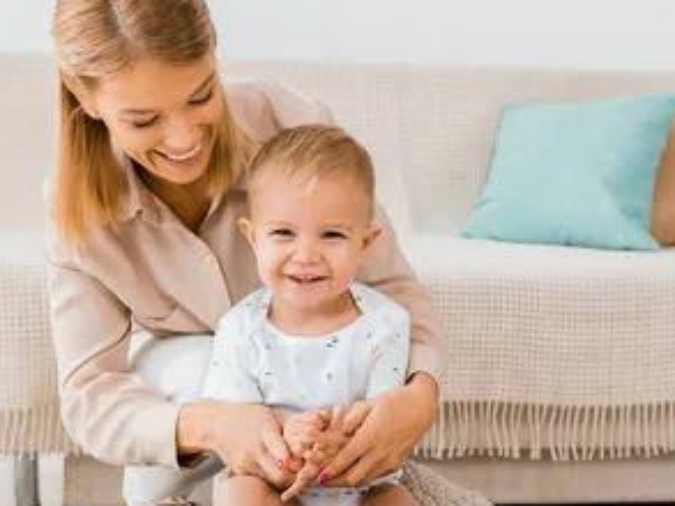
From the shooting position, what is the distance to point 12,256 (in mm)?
1767

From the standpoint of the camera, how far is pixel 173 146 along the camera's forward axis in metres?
1.17

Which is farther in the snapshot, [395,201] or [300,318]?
[395,201]

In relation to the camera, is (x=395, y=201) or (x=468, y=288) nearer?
(x=468, y=288)

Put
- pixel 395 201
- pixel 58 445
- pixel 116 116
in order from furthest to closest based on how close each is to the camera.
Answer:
1. pixel 395 201
2. pixel 58 445
3. pixel 116 116

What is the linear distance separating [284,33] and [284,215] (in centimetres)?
148

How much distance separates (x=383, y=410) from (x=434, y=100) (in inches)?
53.5

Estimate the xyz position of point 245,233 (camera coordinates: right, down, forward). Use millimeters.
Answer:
(-95, -20, 1254)

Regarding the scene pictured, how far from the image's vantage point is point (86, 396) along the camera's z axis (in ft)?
4.15

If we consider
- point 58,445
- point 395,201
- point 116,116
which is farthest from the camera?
point 395,201

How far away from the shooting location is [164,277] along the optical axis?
1.37 metres

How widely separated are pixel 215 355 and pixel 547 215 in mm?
1065

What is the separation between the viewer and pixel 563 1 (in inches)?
105

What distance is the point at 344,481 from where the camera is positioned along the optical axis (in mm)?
1121

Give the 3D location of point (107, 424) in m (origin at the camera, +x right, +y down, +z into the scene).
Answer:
(-0.24, 0.18, 1.24)

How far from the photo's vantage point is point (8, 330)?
1.70m

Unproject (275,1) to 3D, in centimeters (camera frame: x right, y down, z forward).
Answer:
(-13, -53, 257)

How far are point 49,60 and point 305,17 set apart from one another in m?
0.59

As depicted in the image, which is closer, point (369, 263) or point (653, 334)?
point (369, 263)

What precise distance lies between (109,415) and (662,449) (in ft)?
3.19

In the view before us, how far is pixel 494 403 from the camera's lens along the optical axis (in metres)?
1.81

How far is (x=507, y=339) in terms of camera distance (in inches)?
70.1

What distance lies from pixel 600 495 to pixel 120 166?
1.02 m
